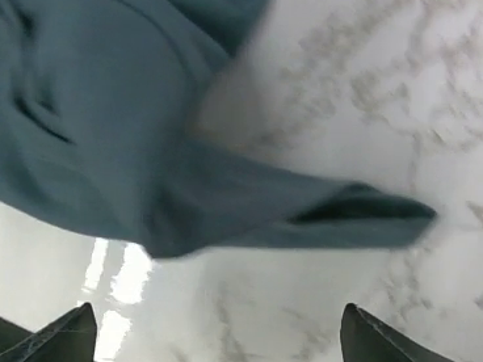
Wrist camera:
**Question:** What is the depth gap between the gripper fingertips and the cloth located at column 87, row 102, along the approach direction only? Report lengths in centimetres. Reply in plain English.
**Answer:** Only counting the approach direction, the cloth located at column 87, row 102 is forward of the fingertip plane by 4.6 cm.

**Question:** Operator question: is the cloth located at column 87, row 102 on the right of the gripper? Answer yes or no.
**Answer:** no

